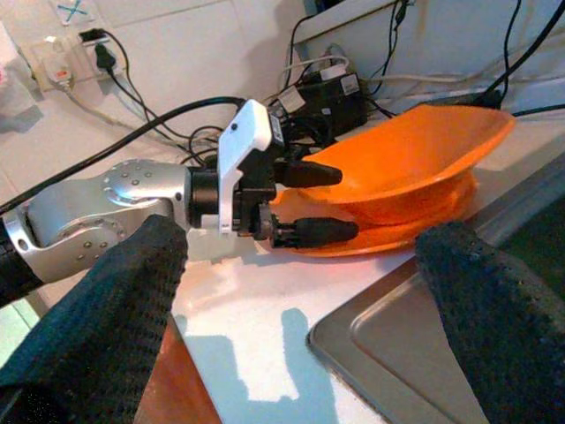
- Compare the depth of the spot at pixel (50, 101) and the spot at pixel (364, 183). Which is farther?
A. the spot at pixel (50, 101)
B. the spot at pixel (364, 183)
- A
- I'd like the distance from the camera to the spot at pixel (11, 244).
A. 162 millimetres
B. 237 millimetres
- B
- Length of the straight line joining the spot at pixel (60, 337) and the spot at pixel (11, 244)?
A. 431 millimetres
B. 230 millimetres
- B
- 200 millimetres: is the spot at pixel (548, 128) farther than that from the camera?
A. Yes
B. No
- A
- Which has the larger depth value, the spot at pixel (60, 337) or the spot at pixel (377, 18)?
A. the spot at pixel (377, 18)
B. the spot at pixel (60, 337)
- A
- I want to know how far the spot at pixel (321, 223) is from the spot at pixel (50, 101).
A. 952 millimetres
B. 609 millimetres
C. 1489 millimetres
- B
